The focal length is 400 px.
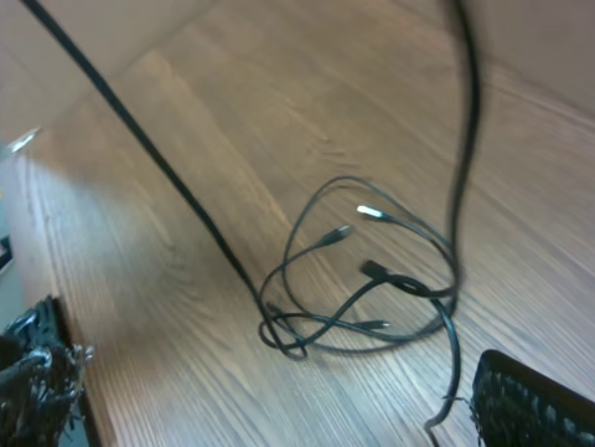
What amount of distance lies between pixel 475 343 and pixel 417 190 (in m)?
0.20

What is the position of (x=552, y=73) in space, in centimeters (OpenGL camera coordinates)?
(32.9, 19.3, -52.9)

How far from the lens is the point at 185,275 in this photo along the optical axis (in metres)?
0.57

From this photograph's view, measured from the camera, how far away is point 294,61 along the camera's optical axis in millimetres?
704

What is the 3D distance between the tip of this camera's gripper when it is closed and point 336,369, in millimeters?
396

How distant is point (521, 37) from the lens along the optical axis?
0.53 m

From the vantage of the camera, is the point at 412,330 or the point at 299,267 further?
the point at 299,267

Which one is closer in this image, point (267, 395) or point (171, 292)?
point (267, 395)

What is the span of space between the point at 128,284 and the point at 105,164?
25.8 centimetres

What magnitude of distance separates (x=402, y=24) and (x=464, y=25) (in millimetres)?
107

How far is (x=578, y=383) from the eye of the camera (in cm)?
40.1

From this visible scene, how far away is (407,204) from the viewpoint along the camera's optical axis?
1.738 feet

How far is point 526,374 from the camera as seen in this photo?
0.08 metres

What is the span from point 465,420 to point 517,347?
0.09 metres

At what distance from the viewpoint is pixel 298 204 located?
0.57 metres

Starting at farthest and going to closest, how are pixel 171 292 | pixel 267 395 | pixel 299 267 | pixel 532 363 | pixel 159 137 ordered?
pixel 159 137, pixel 171 292, pixel 299 267, pixel 267 395, pixel 532 363

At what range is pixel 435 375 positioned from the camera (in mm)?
436

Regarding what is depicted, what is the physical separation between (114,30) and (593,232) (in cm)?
86.5

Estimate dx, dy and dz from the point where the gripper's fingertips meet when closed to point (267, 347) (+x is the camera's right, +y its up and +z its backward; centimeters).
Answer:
(-3.4, -11.8, -40.2)

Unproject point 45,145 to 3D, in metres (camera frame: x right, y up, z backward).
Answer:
(-0.517, 0.159, -0.797)

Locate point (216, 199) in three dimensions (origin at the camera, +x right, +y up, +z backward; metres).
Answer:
(-0.126, 0.037, -0.618)

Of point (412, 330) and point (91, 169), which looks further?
point (91, 169)

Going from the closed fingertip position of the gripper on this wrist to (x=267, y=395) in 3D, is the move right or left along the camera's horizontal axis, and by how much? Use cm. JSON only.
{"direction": "left", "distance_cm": 3.2}

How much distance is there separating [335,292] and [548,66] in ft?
1.31

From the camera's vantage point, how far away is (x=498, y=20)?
54.5 centimetres

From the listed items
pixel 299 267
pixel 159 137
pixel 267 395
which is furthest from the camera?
pixel 159 137

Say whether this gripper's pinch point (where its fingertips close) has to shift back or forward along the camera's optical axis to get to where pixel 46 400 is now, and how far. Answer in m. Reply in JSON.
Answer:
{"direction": "back", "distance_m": 0.017}
